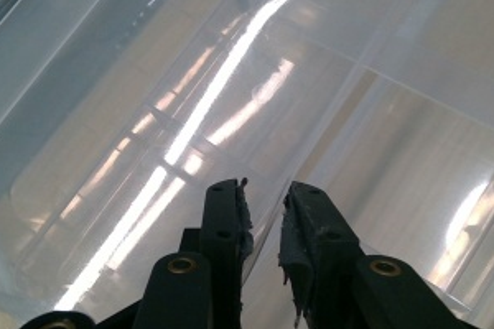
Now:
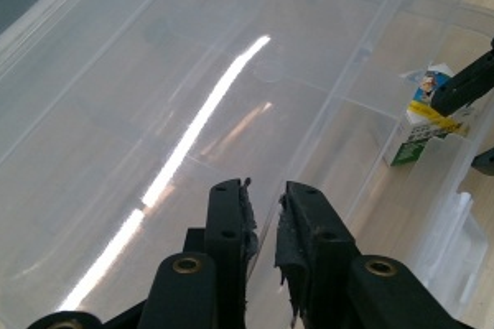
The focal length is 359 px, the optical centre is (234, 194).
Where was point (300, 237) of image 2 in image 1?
on the gripper
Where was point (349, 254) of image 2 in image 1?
on the gripper
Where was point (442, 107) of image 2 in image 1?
moved
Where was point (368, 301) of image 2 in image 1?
on the gripper
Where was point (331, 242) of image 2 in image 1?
on the gripper
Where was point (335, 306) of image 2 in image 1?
on the gripper
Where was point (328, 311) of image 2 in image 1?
on the gripper
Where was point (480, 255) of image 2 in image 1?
out of view
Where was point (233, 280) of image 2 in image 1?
on the gripper
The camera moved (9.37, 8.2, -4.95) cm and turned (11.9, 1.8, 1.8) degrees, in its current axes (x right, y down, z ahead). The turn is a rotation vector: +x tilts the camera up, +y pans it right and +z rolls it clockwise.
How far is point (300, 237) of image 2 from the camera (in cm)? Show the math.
Same point in image 1: it moves with the camera, so can't triangulate
Depth: about 9.2 cm
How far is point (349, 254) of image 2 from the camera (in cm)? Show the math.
Same point in image 1: it moves with the camera, so can't triangulate
Depth: about 7.8 cm
